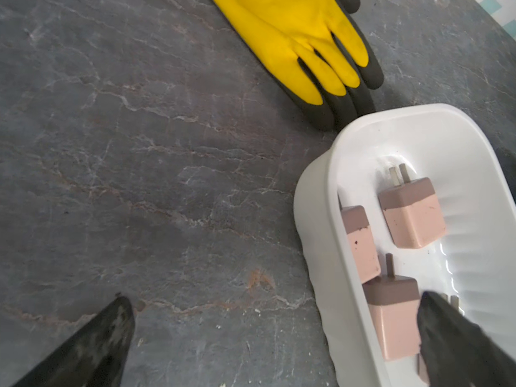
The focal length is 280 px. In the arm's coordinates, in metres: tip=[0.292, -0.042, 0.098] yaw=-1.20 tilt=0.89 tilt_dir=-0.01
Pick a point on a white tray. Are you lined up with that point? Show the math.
White tray: pixel (481, 265)
Going straight down, the gripper lands at: (211, 297)
Gap right in the picture ≈ 0.218 m
Gap up in the picture ≈ 0.017 m
Picture right, in the arm's axes = (cos(yaw), sin(yaw)) = (cos(-1.20), sin(-1.20)) = (0.362, -0.932)
Picture up, in the arm's axes = (-sin(yaw), cos(yaw)) = (0.932, 0.362)
Move = gap right × picture right + gap up × picture up = 0.218 × (0.362, -0.932) + 0.017 × (0.932, 0.362) = (0.095, -0.197) m
New position = tip + move = (0.292, -0.042) + (0.095, -0.197) = (0.387, -0.239) m
Length of the move = √(0.095² + (-0.197)²) = 0.219 m
Lined up (within 0.02 m)? 0.219 ≥ 0.02, so no
